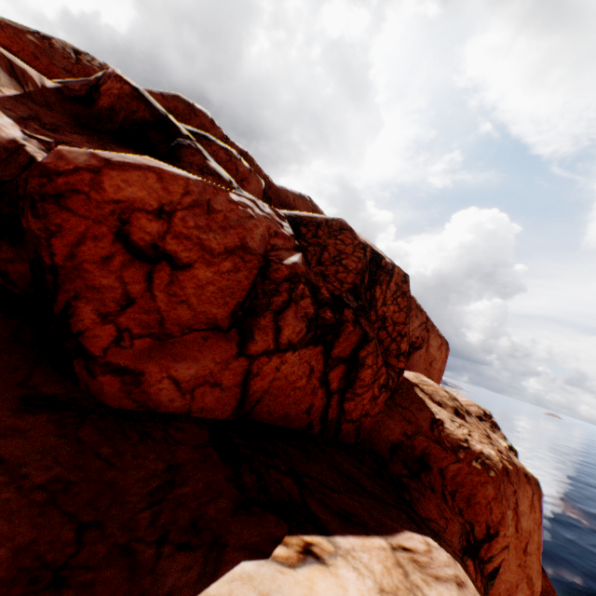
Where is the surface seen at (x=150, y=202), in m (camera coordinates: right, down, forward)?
(-3.35, -2.16, 6.75)

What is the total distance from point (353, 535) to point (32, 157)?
11.8 metres

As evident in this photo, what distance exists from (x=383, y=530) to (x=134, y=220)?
25.6 ft

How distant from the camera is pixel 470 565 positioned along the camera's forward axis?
36.1 ft

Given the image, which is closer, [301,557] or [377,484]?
[301,557]

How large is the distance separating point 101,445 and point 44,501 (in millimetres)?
1221

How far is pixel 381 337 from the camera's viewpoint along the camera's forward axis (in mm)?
13094

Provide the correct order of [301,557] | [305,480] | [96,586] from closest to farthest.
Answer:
1. [96,586]
2. [301,557]
3. [305,480]

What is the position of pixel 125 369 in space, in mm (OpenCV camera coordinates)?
(-3797, 1566, 6551)

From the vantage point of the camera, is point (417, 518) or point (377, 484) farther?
point (377, 484)

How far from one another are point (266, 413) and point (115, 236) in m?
5.97

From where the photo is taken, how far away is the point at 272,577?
3.77 metres

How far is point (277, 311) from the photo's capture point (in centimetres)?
861

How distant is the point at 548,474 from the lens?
7494 cm

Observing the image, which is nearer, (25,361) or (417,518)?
(25,361)

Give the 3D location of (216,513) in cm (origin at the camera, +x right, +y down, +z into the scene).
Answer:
(-129, 340, 470)

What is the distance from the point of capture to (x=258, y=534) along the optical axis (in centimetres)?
446

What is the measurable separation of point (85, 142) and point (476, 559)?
21.7m

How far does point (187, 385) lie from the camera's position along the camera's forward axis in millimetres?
7051

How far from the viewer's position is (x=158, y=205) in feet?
22.5

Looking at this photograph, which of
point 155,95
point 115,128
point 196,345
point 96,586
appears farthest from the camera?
point 155,95

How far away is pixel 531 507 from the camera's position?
17828mm

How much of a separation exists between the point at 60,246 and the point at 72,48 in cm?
2297
